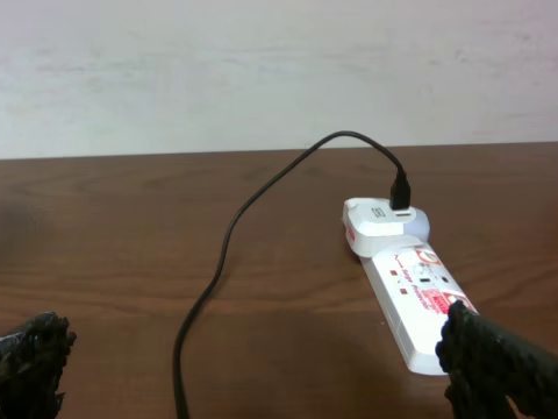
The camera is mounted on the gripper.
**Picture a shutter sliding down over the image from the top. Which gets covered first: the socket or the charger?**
the charger

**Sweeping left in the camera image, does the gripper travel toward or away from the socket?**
away from

